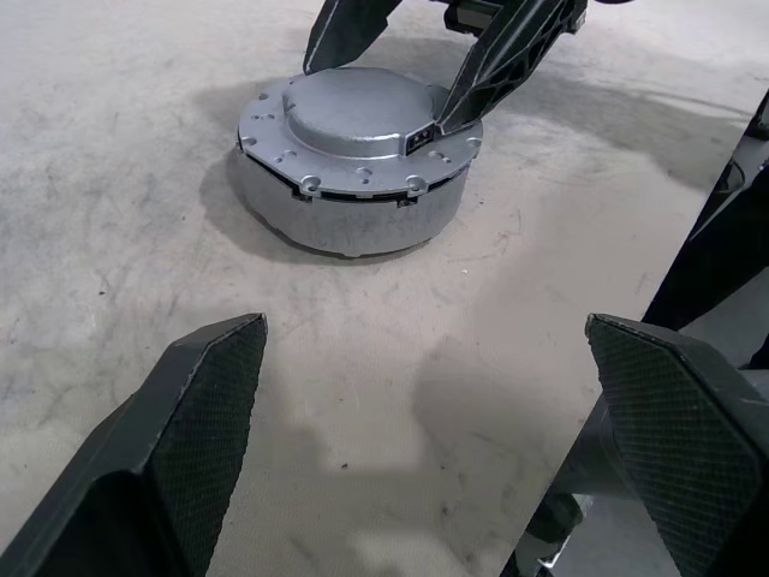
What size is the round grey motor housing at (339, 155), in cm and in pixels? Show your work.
Physical span ≈ 8.8 cm
Endpoints: (239, 125), (460, 193)
Span in pixels = √((460 - 239)² + (193 - 125)²) = 231 px
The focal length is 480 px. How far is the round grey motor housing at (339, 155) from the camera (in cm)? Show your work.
Depth = focal length · physical span / span in pixels = 480 · 8.8 / 231 = 18.3 cm
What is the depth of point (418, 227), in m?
0.177
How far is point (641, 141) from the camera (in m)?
0.263
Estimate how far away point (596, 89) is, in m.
0.301
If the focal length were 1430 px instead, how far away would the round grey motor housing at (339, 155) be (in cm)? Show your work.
Depth = focal length · physical span / span in pixels = 1430 · 8.8 / 231 = 54.5 cm
